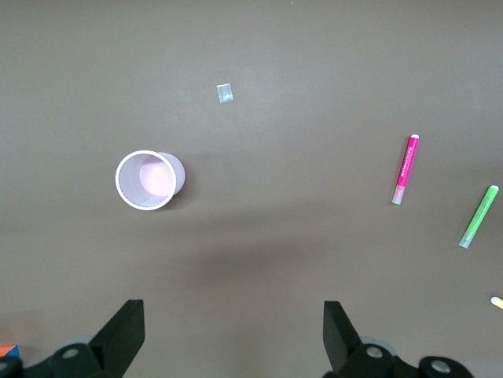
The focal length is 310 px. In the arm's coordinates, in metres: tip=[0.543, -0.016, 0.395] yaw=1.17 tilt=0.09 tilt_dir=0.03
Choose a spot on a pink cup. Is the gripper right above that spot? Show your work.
Pink cup: pixel (148, 179)
Where the gripper would land: (240, 189)
Gap right in the picture ≈ -0.162 m
Gap up in the picture ≈ 0.024 m
Picture right, in the arm's axes = (cos(yaw), sin(yaw)) = (cos(1.17), sin(1.17)) = (0.390, 0.921)
Picture up, in the arm's axes = (-sin(yaw), cos(yaw)) = (-0.921, 0.390)
Move = gap right × picture right + gap up × picture up = -0.162 × (0.390, 0.921) + 0.024 × (-0.921, 0.390) = (-0.085, -0.140) m
Target = tip + move = (0.543, -0.016) + (-0.085, -0.140) = (0.458, -0.156) m
Length of the move = √((-0.085)² + (-0.140)²) = 0.164 m
Lined up (within 0.02 m)? 0.164 ≥ 0.02, so no
